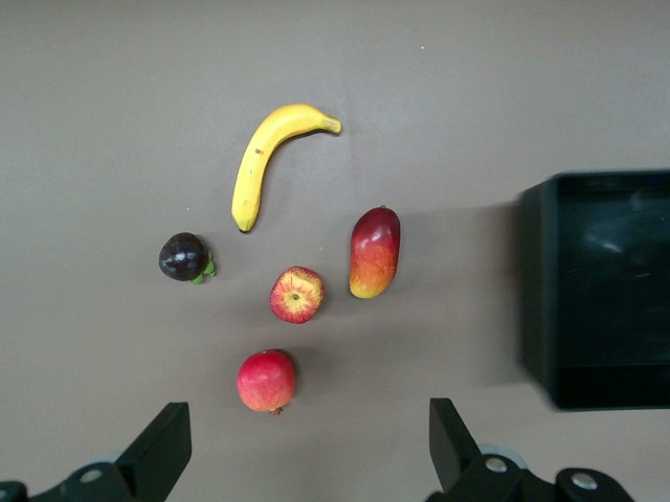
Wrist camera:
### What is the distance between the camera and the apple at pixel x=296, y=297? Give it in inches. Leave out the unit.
20

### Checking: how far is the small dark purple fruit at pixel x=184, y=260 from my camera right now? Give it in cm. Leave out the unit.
51

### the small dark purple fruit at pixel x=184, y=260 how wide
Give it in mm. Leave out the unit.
61

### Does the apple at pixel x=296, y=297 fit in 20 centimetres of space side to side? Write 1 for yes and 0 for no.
1

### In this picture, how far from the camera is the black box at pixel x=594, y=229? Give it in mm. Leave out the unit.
542

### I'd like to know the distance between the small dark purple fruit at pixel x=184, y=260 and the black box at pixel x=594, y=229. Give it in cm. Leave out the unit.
54

